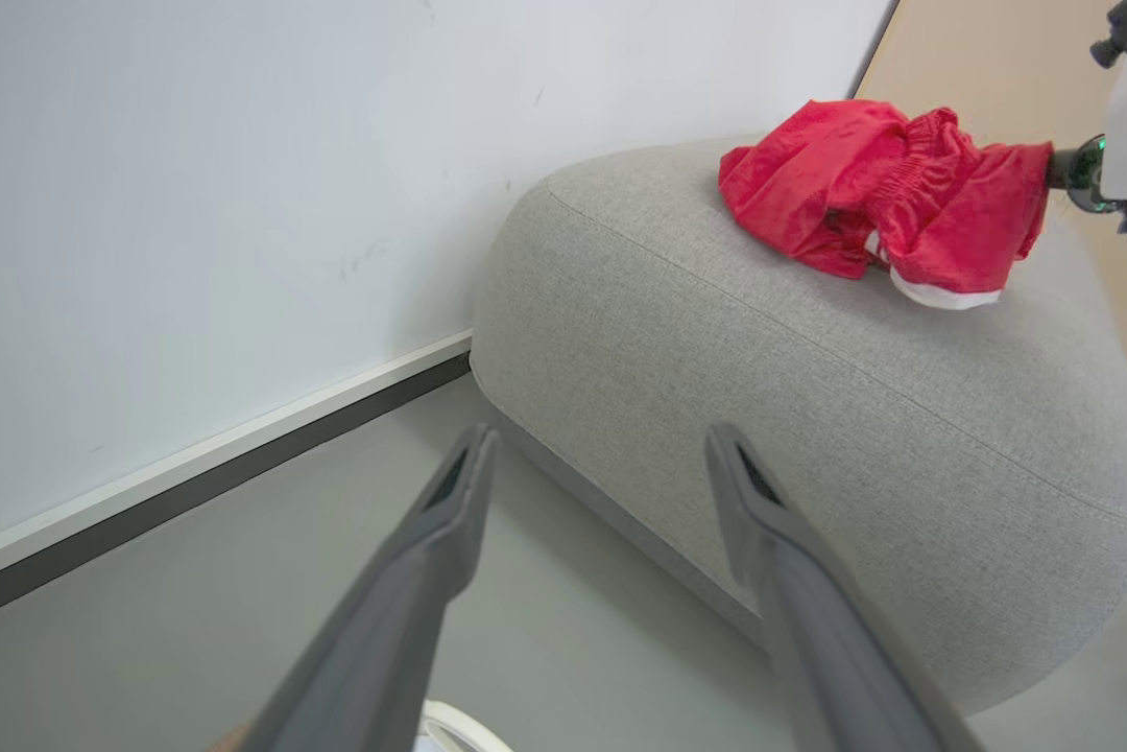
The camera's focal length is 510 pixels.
How far should the jaws open to grab the red garment?
1: 117 millimetres 2: 175 millimetres 3: 78 millimetres 4: 52 millimetres
1
What is the longest measurement of the red garment?
1: 661 millimetres 2: 200 millimetres 3: 364 millimetres
2
Next, the distance between the red garment seen at (860, 175) and the fabric seen at (948, 429).
1: 175 millimetres 2: 297 millimetres 3: 505 millimetres
1
At what distance from the camera does the red garment appear?
1: 342 millimetres 2: 1176 millimetres 3: 634 millimetres
1
